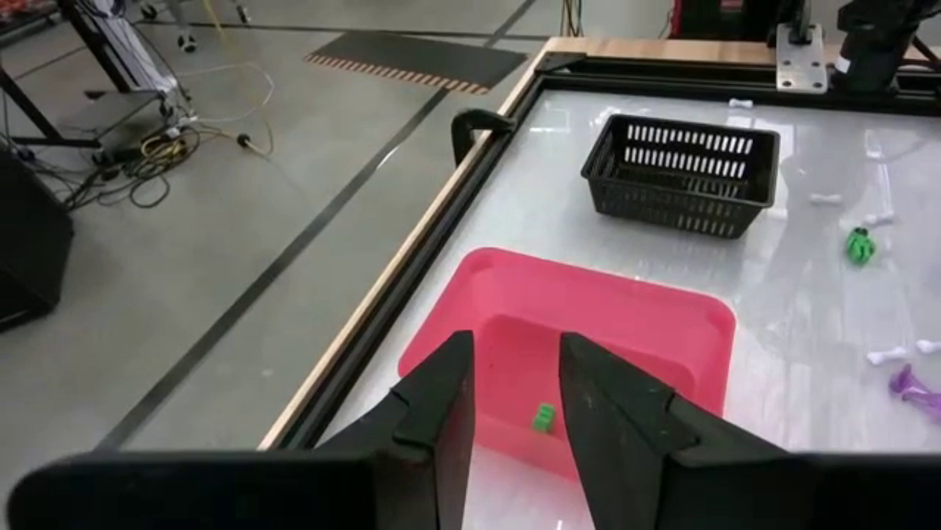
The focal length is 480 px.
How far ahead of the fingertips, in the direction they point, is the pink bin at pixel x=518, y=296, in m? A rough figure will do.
Approx. 0.25 m.

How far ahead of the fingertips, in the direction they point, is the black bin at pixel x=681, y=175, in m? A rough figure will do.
Approx. 0.39 m.

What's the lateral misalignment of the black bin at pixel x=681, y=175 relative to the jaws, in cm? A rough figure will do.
Right by 20 cm.

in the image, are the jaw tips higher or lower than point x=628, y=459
Higher.

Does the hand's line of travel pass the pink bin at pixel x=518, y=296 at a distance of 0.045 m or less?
No.

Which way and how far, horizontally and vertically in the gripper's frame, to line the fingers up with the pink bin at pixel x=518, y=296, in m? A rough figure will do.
Right by 0.02 m and down by 0.09 m.

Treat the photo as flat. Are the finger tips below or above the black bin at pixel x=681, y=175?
Below.

